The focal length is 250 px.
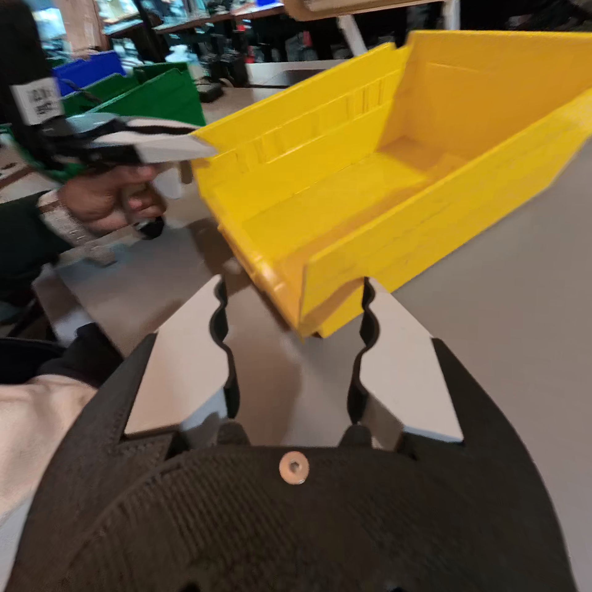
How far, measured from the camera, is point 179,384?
71mm

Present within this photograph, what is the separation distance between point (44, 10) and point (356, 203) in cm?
675.9

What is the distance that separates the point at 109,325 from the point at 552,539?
314 mm

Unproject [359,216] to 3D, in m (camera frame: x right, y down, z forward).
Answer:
(0.068, -0.085, 0.266)

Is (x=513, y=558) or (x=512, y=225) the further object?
(x=512, y=225)

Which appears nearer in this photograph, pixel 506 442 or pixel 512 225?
pixel 506 442

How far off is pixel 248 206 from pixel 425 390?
0.895 feet

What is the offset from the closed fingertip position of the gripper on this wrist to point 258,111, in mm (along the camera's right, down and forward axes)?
(-36, -164, 87)

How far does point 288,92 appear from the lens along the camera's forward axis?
0.795ft

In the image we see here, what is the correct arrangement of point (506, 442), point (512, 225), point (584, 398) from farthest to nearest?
1. point (512, 225)
2. point (584, 398)
3. point (506, 442)

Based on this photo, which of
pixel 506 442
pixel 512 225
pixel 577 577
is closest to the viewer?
pixel 506 442

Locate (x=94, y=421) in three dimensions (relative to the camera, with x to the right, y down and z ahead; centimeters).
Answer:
(-5.0, 3.1, 6.2)

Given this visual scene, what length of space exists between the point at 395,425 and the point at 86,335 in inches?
17.15

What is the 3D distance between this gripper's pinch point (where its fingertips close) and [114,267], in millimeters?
272

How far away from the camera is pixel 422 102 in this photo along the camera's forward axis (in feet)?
0.952

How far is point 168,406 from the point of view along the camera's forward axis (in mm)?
65

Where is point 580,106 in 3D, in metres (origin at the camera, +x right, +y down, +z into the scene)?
(0.173, -0.116, 0.151)

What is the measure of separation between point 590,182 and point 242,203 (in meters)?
0.344

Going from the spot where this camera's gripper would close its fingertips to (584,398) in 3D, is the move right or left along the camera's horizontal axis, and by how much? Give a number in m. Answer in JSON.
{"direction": "right", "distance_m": 0.167}

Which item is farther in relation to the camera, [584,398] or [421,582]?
[584,398]

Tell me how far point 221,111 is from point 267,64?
31.4cm

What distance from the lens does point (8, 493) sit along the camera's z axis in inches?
6.37

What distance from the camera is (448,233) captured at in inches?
7.00

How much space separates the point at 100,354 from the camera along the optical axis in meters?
0.325

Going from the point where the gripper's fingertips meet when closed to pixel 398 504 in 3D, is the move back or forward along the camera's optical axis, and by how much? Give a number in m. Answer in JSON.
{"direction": "back", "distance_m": 0.108}

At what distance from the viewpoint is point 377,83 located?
10.88 inches

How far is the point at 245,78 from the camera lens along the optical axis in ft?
2.155
